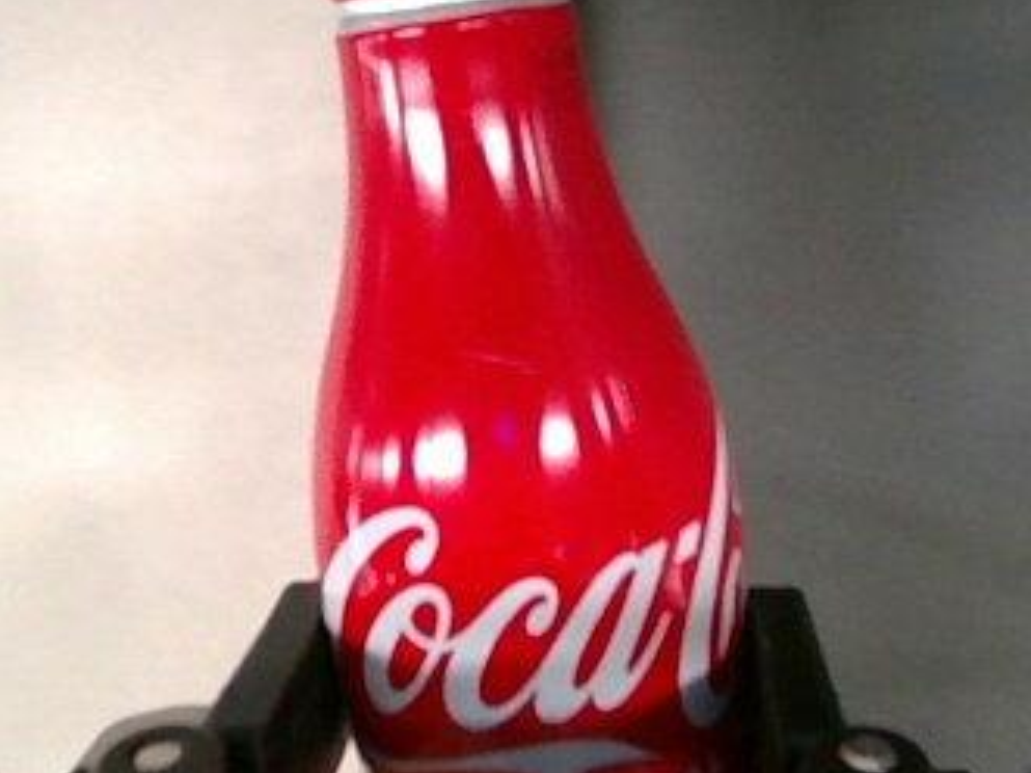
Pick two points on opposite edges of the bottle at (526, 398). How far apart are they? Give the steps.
Actual span ≈ 4.3 cm
Edge pixels: (320, 413), (705, 385)
Span in the image = √((705 - 320)² + (413 - 385)²) = 386 px
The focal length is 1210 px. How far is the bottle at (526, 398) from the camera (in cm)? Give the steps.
Depth = focal length × actual span / span in the image = 1210 × 4.3 / 386 = 13.5 cm
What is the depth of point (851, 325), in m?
0.24
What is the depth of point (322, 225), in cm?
22.0
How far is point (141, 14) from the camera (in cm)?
21.4
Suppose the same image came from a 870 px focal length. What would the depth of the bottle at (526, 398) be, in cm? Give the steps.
Depth = focal length × actual span / span in the image = 870 × 4.3 / 386 = 9.7 cm
